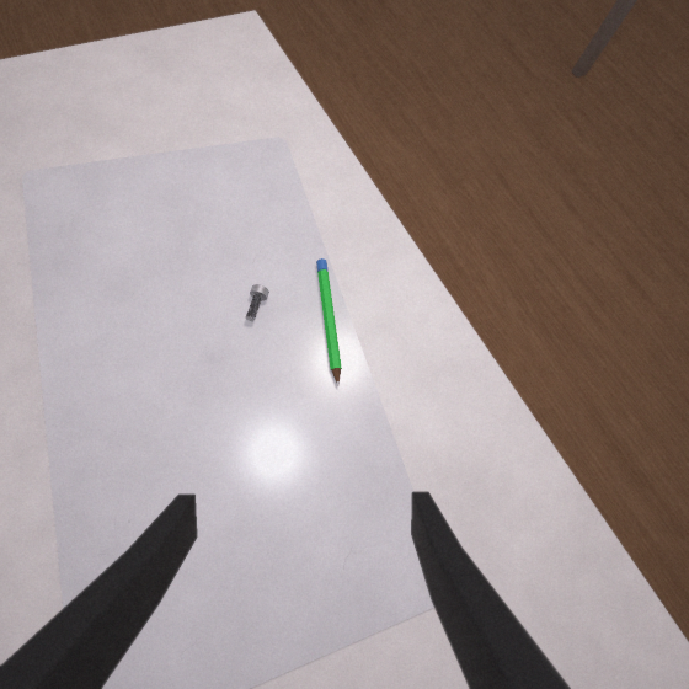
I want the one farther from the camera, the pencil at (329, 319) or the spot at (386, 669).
The pencil at (329, 319)
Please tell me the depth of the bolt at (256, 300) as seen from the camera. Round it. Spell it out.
Fourteen inches
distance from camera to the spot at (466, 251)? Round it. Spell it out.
Fifty-one inches
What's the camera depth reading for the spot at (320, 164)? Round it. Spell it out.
Seventeen inches
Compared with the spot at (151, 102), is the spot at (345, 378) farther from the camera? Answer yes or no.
No
